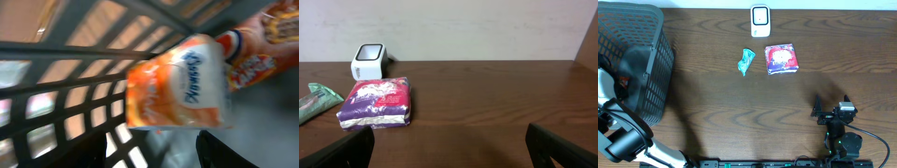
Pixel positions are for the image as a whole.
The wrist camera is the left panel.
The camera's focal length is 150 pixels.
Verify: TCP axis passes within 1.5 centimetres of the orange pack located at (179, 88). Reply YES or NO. NO
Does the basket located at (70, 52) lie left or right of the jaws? left
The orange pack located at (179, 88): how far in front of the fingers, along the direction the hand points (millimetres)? ~7 millimetres
